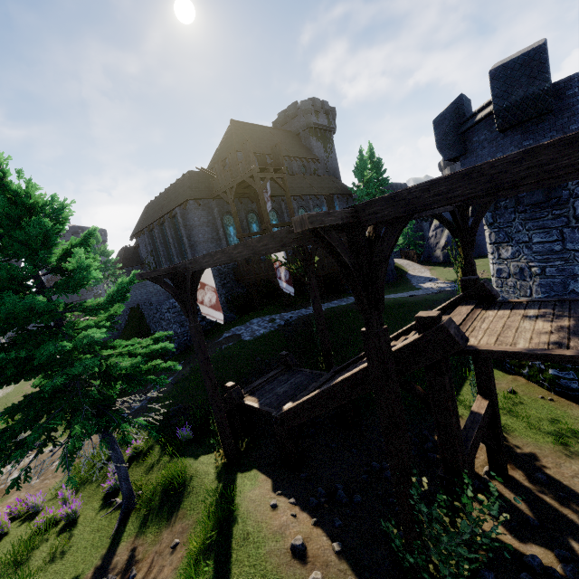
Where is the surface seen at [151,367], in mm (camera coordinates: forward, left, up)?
(8766, 4177, -2369)

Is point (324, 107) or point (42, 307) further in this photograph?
point (324, 107)

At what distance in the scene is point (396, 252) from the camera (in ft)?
220

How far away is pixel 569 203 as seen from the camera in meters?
9.28

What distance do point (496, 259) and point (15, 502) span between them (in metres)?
20.8

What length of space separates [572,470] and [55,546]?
1434 cm

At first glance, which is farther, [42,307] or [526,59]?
[526,59]

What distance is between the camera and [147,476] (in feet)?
33.8

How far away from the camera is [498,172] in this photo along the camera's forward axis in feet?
9.64

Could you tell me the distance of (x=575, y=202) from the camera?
9180mm

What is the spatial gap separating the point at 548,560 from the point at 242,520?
6353mm

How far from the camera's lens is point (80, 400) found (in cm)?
731

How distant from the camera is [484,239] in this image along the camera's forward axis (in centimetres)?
4531

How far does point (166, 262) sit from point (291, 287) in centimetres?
2329

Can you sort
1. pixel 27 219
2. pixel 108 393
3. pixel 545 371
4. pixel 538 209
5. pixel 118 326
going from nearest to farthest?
1. pixel 27 219
2. pixel 108 393
3. pixel 538 209
4. pixel 545 371
5. pixel 118 326

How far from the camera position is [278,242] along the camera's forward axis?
17.7 feet

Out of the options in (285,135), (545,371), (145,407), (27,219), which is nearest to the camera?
(27,219)

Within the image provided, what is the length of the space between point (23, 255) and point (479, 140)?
15057 millimetres

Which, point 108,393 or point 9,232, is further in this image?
point 108,393

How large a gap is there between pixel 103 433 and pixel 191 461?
288 centimetres

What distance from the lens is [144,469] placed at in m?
10.7

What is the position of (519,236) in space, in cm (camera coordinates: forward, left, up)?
(1083, -861, 198)

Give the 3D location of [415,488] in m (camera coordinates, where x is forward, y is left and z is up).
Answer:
(4.63, -2.02, -3.19)
